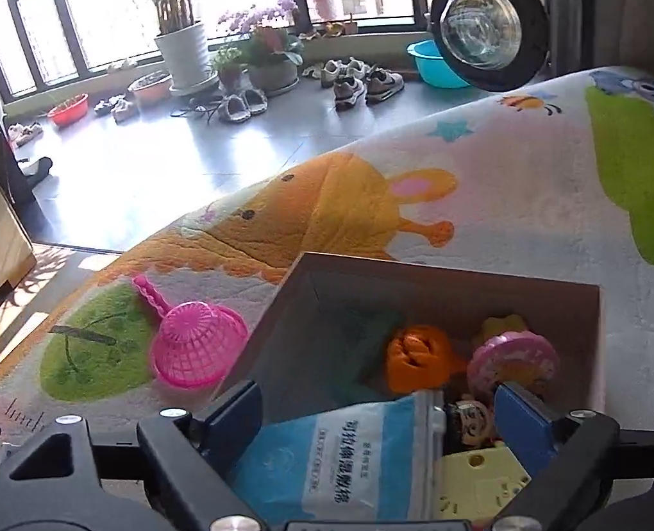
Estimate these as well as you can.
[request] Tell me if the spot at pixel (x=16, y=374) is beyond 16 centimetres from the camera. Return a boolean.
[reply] true
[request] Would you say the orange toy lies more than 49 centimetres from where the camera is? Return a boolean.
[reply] false
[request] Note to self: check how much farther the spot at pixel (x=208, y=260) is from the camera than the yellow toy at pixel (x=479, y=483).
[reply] 23.3 centimetres
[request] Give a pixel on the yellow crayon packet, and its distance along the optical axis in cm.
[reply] not in the image
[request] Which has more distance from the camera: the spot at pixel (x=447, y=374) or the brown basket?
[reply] not found
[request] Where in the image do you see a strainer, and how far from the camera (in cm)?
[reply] (x=197, y=342), 33.4 centimetres
